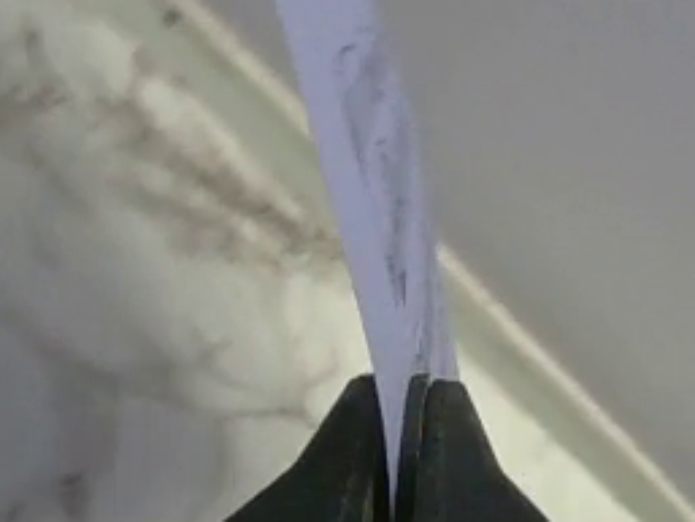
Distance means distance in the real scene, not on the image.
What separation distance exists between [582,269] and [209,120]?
0.174 m

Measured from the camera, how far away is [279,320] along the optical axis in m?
0.408

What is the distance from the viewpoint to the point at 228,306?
1.293 feet

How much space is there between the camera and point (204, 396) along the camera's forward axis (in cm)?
37.4

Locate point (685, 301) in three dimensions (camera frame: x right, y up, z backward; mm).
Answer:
(148, -18, -453)

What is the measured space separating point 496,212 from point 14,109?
0.202 metres

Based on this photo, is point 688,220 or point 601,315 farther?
point 601,315

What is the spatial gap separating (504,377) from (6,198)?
0.237m

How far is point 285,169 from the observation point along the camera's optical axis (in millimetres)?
437

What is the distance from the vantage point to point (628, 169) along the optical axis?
1.358 ft

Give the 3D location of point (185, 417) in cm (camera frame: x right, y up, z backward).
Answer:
(-5.4, -5.3, -36.7)

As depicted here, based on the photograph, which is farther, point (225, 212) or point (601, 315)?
point (601, 315)

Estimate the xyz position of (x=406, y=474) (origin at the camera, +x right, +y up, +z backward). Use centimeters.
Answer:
(0.6, -2.1, -10.6)

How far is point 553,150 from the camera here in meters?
0.424

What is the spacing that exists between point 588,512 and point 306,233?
0.192m

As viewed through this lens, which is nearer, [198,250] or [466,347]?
[198,250]

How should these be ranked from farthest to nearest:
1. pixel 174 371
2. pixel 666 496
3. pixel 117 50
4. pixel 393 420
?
pixel 666 496 > pixel 117 50 > pixel 174 371 > pixel 393 420

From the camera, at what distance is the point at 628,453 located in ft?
1.738

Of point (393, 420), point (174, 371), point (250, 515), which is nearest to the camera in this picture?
point (250, 515)

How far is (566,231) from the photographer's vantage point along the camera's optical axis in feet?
1.482

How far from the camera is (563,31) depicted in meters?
0.382

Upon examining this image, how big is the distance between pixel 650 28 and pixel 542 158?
0.079 meters

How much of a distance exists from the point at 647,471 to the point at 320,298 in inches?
8.75
